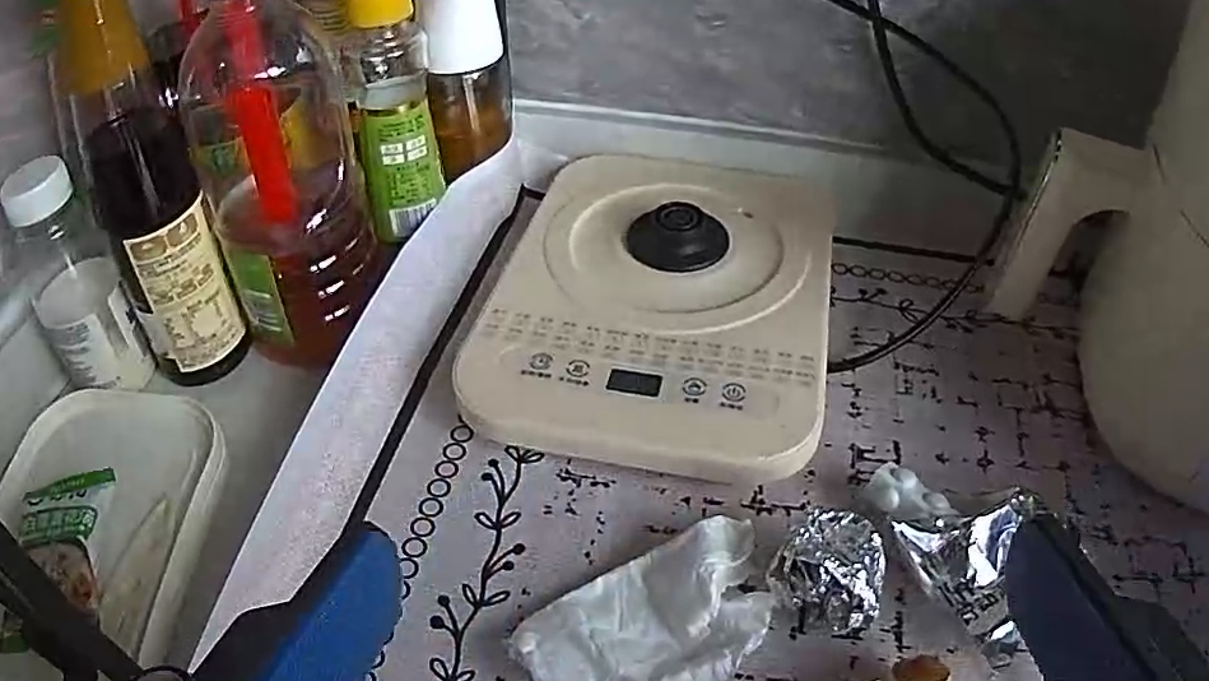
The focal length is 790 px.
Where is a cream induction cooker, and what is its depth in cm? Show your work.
Pixel: (652, 324)
Endpoints: (493, 289), (825, 341)
Span in the image = sqrt((825 - 493)^2 + (341 - 289)^2) = 336 px
True span ≈ 16.9 cm
Depth = focal length * true span / span in the image = 790 * 16.9 / 336 = 39.7 cm
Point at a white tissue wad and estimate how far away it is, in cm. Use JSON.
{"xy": [632, 652], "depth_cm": 27.2}
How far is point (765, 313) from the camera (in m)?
0.392
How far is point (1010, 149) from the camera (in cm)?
46.2
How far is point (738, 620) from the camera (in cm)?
28.0
